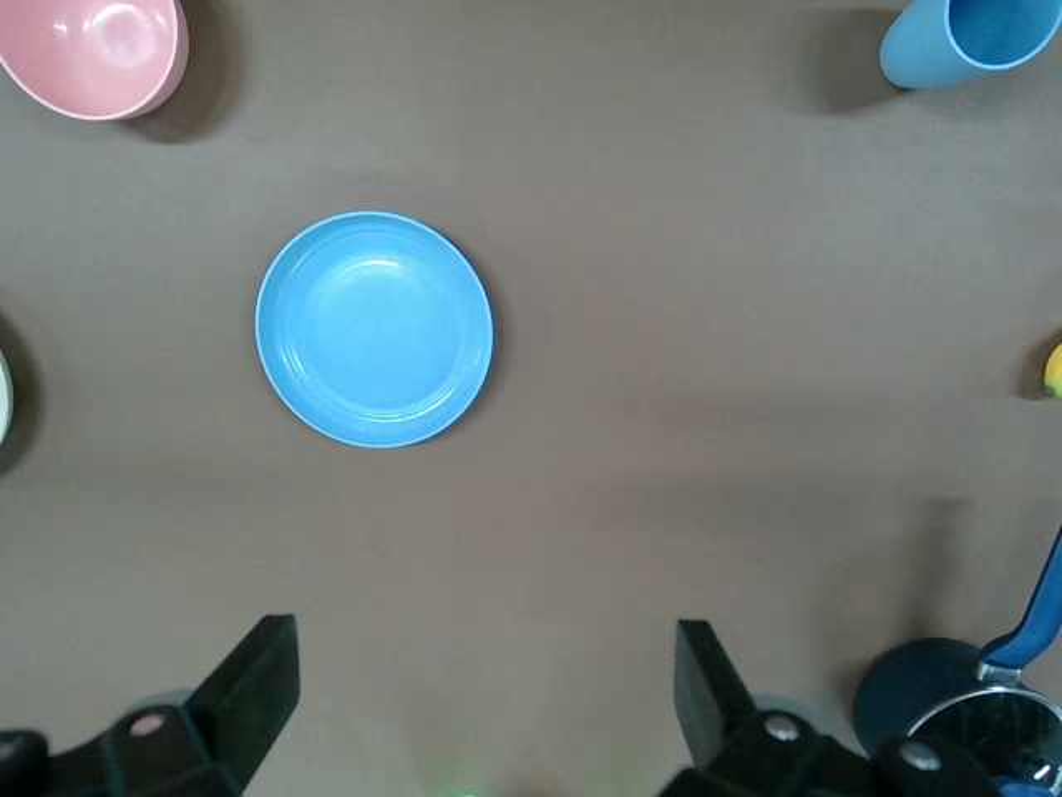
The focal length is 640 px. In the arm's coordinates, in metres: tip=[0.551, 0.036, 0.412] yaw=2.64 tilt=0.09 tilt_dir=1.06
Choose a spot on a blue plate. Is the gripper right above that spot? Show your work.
Blue plate: at (374, 329)
Going straight down, the gripper lands at: (518, 375)
Error right in the picture ≈ -0.123 m
Error up in the picture ≈ 0.042 m
Picture right, in the arm's axes = (cos(yaw), sin(yaw)) = (cos(2.64), sin(2.64)) = (-0.877, 0.481)
Picture up, in the arm's axes = (-sin(yaw), cos(yaw)) = (-0.481, -0.877)
Move = error right * picture right + error up * picture up = -0.123 * (-0.877, 0.481) + 0.042 * (-0.481, -0.877) = (0.088, -0.096) m
New position = tip + move = (0.551, 0.036) + (0.088, -0.096) = (0.639, -0.060) m
Distance to move = sqrt(0.088^2 + (-0.096)^2) = 0.130 m
Lined up (within 0.02 m)? 0.130 >= 0.02, so no
